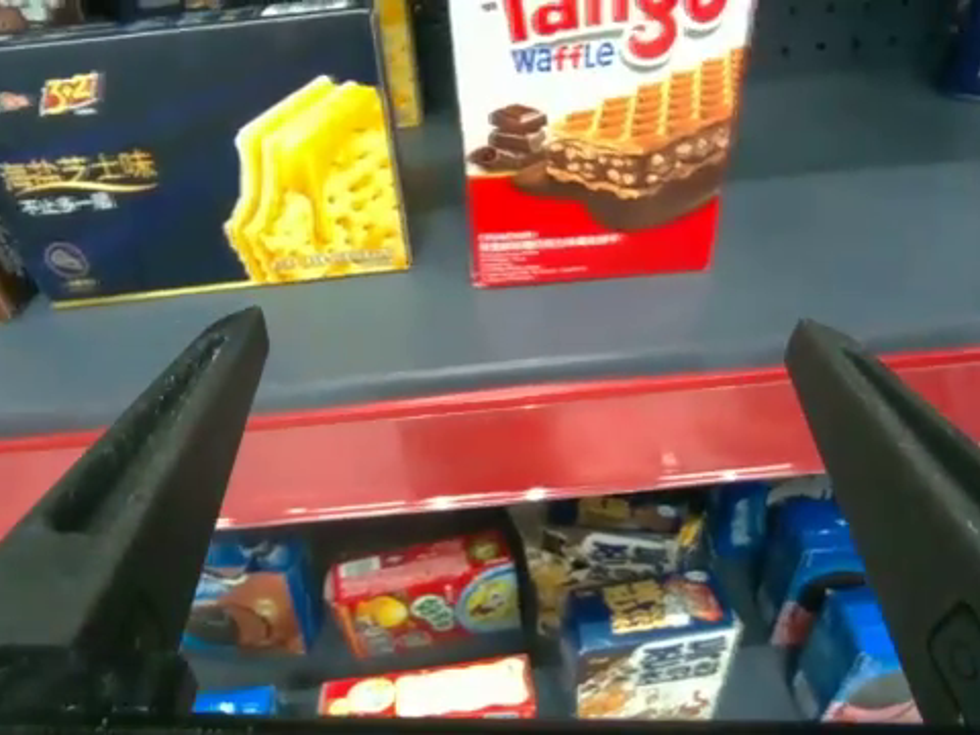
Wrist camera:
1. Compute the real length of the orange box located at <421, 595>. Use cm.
15.6 cm
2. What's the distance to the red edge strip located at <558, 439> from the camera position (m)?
0.237 m
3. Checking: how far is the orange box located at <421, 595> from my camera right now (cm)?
56.4 cm
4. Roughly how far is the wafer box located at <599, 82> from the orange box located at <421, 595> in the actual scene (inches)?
17.8 in
